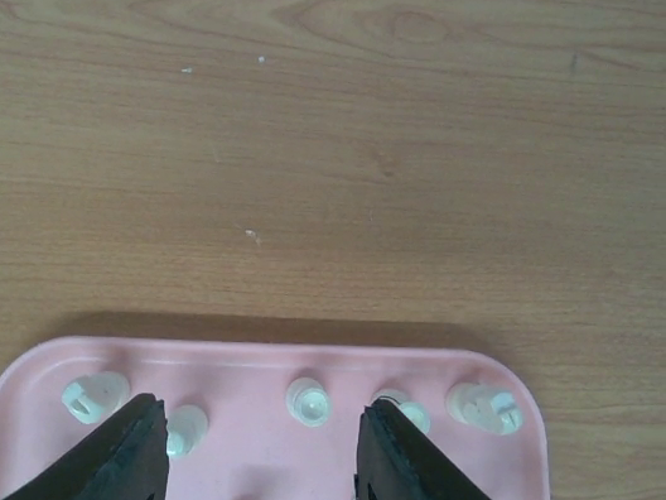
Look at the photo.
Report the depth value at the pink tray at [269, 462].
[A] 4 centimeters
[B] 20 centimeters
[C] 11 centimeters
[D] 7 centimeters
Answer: B
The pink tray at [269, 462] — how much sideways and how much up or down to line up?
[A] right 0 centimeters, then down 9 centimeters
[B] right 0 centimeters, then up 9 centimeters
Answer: A
